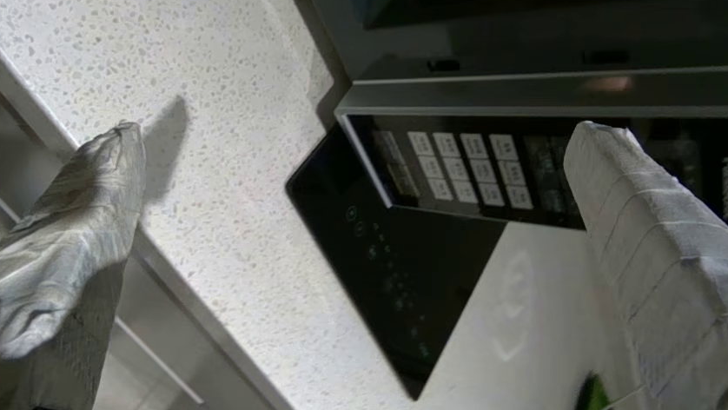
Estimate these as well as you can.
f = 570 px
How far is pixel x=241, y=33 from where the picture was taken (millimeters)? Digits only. 375
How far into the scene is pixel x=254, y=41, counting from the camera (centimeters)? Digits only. 38.4
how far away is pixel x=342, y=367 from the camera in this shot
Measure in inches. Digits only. 19.7
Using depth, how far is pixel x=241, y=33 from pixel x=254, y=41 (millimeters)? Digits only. 12
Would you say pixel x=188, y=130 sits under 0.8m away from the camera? Yes.
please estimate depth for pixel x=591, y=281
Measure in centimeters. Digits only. 109.8
